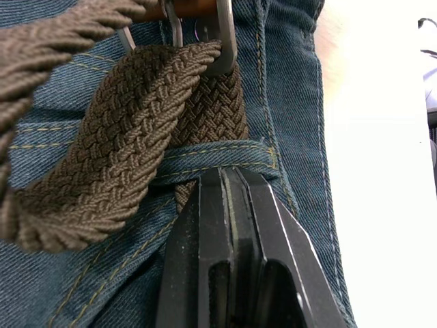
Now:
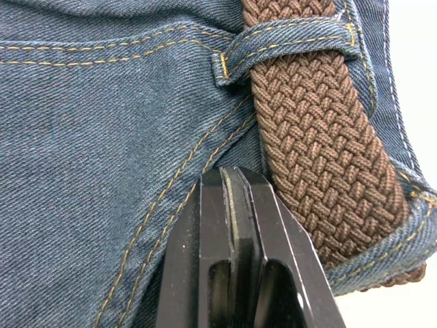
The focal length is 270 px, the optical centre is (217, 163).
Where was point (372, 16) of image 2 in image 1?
[302, 107]
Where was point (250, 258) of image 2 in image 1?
on the gripper
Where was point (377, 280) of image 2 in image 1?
out of view
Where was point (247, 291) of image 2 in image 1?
on the gripper
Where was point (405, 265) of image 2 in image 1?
out of view
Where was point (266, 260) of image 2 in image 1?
on the gripper
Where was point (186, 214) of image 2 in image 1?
on the gripper
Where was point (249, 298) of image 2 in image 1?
on the gripper
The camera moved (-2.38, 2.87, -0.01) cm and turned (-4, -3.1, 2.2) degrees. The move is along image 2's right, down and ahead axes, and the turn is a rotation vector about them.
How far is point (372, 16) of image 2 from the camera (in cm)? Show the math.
In image 1: (302, 107)
Lens distortion: small
Without the rotation = (302, 107) rotated by (4, 3.1, -2.2) degrees = (317, 82)
Parallax in y = 82 - 16 = 66 px
Pixels from centre = 82 - 163 = -81 px
Depth = (focal length · move down - pixels from centre · move ahead) / parallax = (270 · 2.87 - (-81) · (-0.01)) / 66 = (774.9 - 0.81) / 66 = 774.09 / 66 = 11.7 cm
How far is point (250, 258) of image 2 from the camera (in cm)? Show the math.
In image 1: it moves with the camera, so can't triangulate
Estimated depth ≈ 6.1 cm
